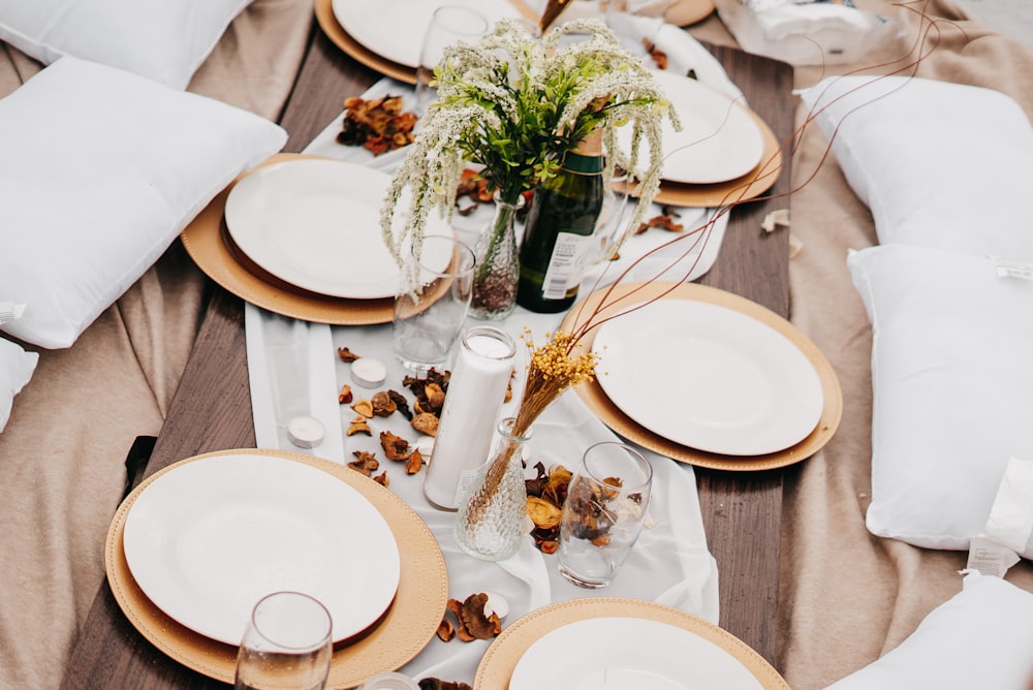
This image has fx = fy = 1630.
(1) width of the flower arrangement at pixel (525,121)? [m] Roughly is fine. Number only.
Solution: 0.3
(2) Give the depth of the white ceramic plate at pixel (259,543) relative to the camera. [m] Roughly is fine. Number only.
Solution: 1.5
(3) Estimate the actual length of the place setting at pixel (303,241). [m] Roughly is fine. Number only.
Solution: 0.3
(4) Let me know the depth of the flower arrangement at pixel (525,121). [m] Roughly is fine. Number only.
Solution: 1.7
